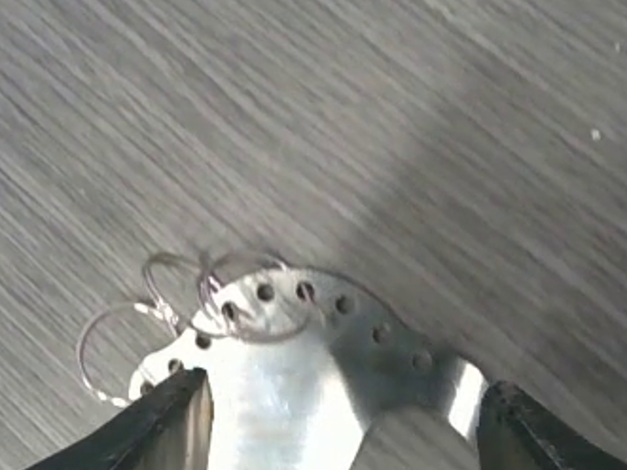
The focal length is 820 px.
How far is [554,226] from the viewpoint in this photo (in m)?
0.151

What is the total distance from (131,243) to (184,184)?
20 millimetres

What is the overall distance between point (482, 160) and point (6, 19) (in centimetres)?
11.6

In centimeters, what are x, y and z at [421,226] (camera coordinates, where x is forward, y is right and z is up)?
(16.1, 2.1, 0.2)

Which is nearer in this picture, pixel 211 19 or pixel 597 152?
pixel 597 152

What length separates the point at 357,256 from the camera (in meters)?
0.167

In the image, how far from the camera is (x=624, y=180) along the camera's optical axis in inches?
5.71

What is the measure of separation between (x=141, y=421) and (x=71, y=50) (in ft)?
0.341

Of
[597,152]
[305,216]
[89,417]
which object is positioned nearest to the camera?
[597,152]

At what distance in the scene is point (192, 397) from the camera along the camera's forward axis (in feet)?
0.439

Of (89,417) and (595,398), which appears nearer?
(595,398)

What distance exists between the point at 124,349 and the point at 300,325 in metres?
0.046

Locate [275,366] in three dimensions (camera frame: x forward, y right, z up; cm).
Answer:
(17.6, -0.8, -2.8)

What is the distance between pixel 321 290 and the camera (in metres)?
0.170

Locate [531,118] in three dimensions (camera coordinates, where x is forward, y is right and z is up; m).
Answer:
(0.151, 0.040, 0.021)

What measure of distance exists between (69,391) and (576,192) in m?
0.127

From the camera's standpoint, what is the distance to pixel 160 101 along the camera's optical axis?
0.595 feet

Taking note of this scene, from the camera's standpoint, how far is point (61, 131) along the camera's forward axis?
0.632 feet

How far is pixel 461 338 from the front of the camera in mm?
159

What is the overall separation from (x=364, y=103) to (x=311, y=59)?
0.014 meters

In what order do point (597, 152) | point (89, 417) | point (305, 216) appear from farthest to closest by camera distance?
point (89, 417)
point (305, 216)
point (597, 152)

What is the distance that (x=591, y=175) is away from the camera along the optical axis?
147 mm

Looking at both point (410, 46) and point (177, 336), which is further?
point (177, 336)
